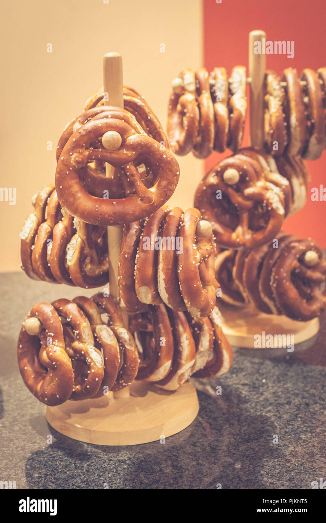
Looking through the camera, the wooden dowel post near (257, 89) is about 124.6 centimetres away.
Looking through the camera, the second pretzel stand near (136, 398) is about 109.5 centimetres away.
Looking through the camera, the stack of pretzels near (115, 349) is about 101.9 centimetres away.
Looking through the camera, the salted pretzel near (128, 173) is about 95.8 centimetres away.
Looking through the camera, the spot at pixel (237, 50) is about 161.1 centimetres away.
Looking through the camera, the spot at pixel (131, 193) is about 96.7 centimetres away.
